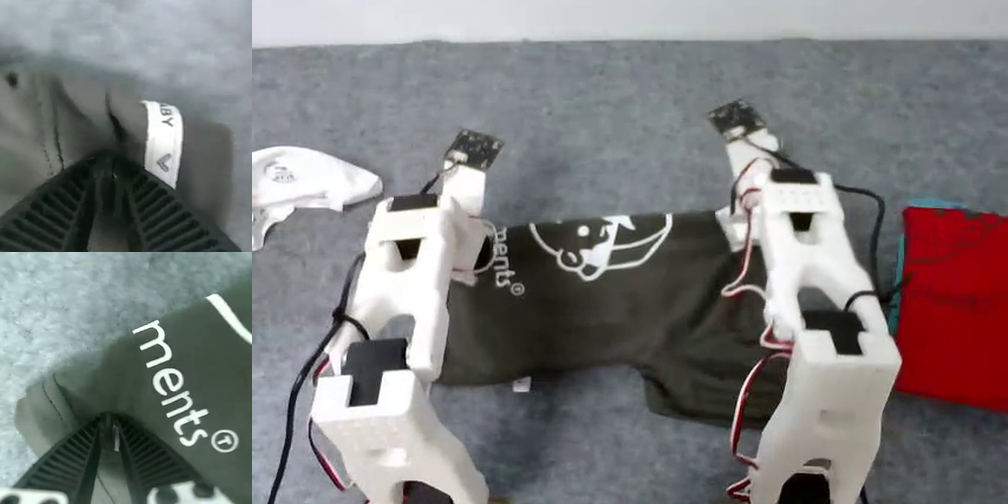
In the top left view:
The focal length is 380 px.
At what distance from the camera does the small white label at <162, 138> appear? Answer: 11.5 centimeters
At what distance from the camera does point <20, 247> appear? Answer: 8.9 centimeters
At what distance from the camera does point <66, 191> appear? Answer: 11.2 centimeters
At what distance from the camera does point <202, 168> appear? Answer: 11.9 centimeters
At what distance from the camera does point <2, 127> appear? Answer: 11.5 centimeters
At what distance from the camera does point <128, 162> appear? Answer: 12.0 centimeters
